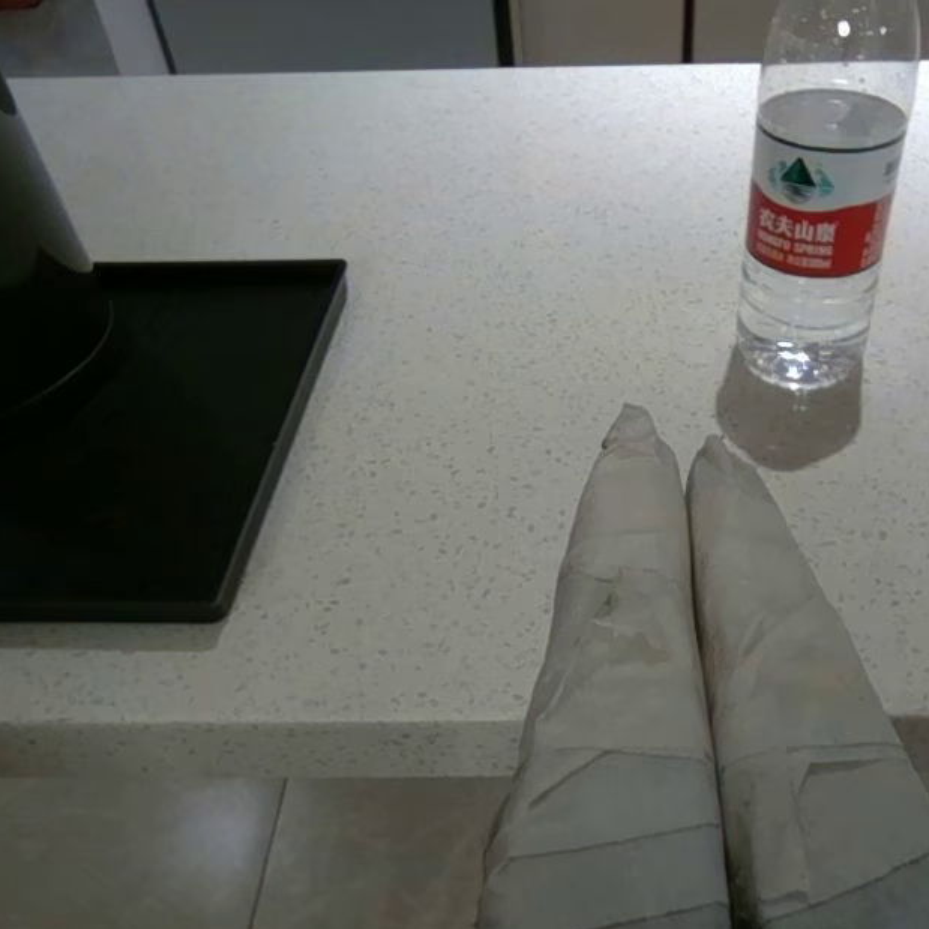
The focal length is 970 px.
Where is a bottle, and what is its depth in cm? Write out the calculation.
Pixel: (811, 170)
Edge pixels: (751, 185), (892, 198)
Span in pixels = √((892 - 751)² + (198 - 185)²) = 142 px
Actual span ≈ 5.7 cm
Depth = focal length · actual span / span in pixels = 970 · 5.7 / 142 = 38.9 cm
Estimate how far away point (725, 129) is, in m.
0.657
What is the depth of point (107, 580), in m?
0.376
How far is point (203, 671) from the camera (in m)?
0.351
